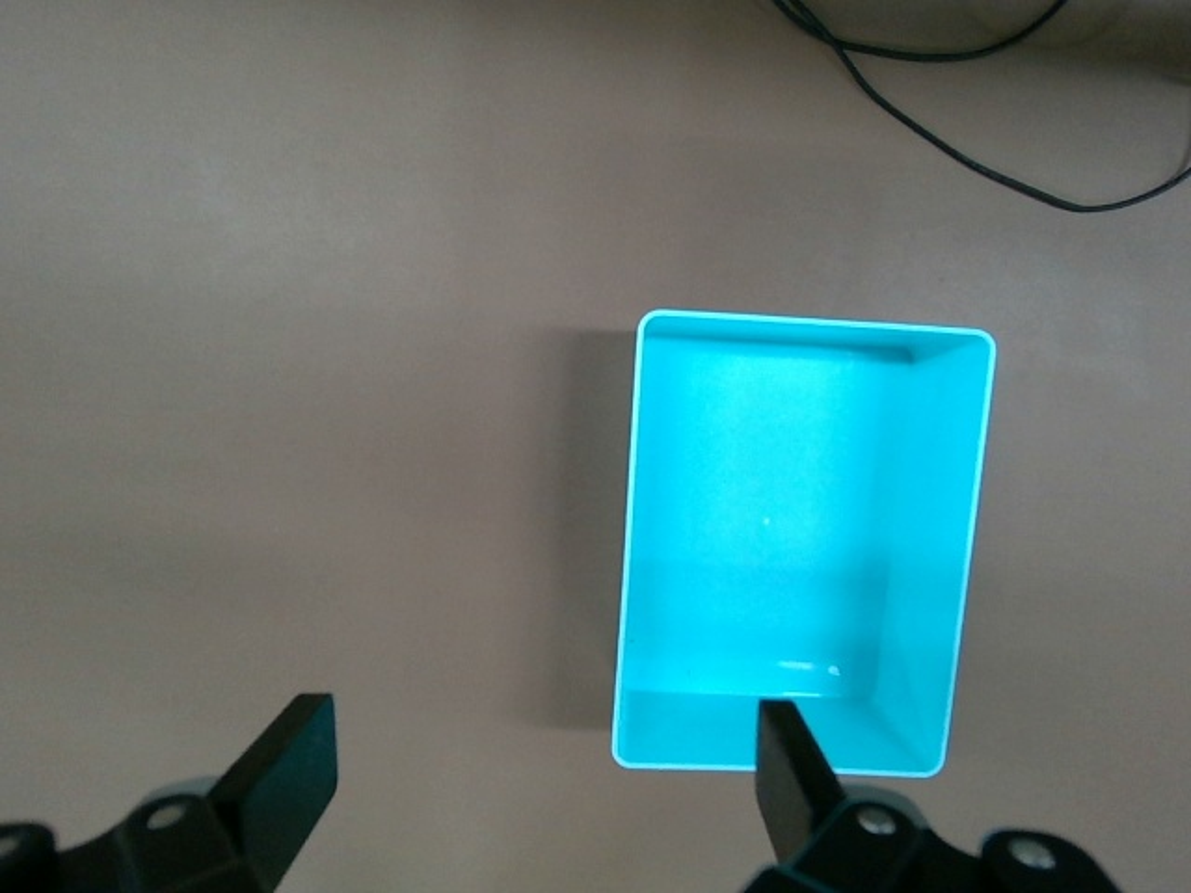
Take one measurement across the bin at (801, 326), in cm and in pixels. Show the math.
Real size ~ 25.2 cm
Edges: (627, 537), (970, 559)
Apparent size = sqrt((970 - 627)**2 + (559 - 537)**2) = 344 px
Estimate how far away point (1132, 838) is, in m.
0.640
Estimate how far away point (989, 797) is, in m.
0.631
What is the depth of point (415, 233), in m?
0.556
